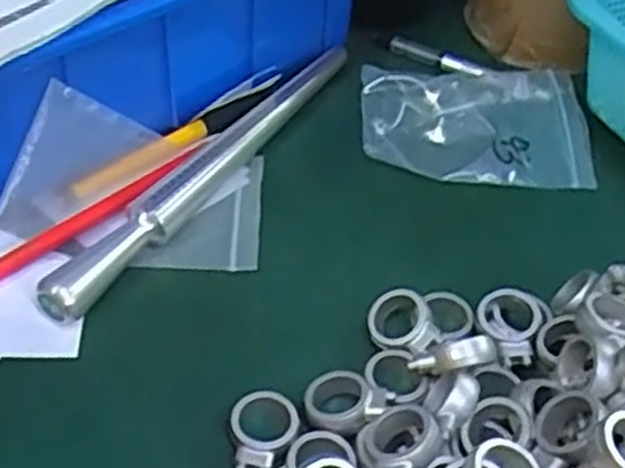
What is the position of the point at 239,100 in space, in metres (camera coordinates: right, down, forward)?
(-0.038, -0.070, 0.440)

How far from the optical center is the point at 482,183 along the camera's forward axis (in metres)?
0.428

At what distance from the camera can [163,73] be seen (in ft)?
1.342

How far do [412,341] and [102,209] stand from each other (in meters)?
0.159

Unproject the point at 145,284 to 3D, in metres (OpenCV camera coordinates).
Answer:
(-0.075, 0.023, 0.374)

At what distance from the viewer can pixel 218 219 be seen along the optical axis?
40.9 centimetres

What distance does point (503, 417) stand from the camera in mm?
317

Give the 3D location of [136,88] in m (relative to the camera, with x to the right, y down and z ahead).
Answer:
(-0.085, -0.070, 0.404)

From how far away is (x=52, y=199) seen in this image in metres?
0.397

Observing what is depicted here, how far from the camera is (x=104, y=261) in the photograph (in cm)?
36.0

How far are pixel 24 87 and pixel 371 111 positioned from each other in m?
0.181

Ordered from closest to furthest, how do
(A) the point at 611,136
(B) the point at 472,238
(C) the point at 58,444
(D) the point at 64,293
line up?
(C) the point at 58,444 → (D) the point at 64,293 → (B) the point at 472,238 → (A) the point at 611,136

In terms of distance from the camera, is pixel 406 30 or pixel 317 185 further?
pixel 406 30

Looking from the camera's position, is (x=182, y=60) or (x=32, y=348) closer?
(x=32, y=348)

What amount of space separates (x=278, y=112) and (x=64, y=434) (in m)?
0.207

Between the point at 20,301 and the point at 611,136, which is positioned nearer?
the point at 20,301

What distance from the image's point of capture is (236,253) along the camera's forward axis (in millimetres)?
381

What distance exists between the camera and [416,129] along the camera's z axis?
1.459 feet

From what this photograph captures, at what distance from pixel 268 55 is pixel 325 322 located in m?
0.168

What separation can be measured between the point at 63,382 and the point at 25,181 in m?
0.100

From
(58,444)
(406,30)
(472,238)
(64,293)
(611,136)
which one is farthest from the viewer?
(406,30)

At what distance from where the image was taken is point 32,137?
37.2 centimetres
